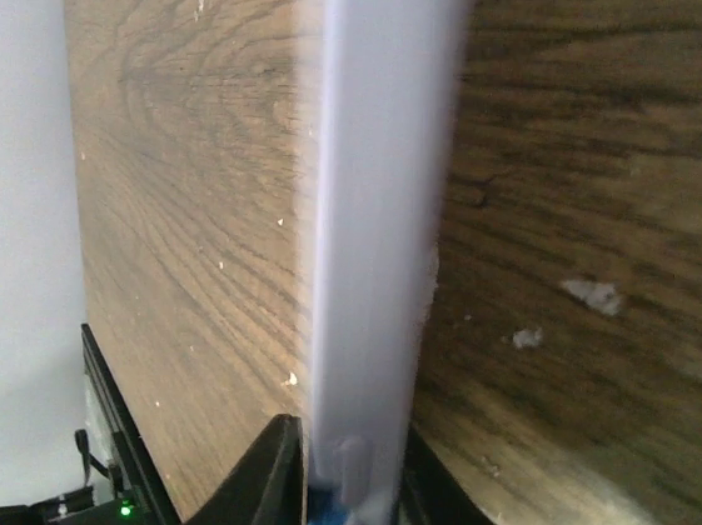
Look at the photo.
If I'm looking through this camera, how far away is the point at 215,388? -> 243 mm
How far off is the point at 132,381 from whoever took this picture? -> 407 mm
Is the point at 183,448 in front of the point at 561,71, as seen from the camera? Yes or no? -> no
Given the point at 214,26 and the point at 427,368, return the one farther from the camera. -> the point at 214,26
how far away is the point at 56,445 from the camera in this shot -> 667 mm
